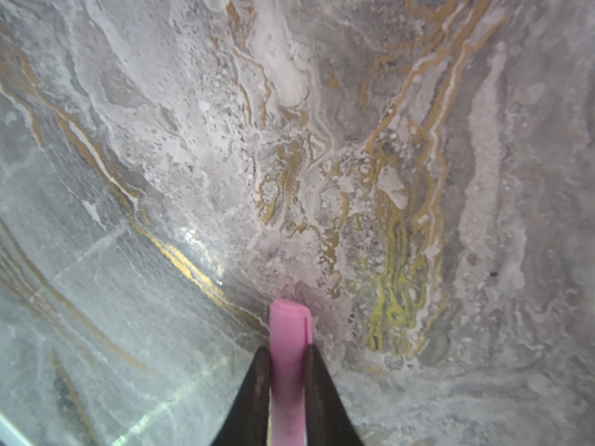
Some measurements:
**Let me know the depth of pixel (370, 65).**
9.0 cm or so.

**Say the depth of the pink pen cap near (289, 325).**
Somewhere near 9.2 cm.

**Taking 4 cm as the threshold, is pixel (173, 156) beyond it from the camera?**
Yes.

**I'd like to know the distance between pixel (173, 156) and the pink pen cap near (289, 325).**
7.2 cm or so.

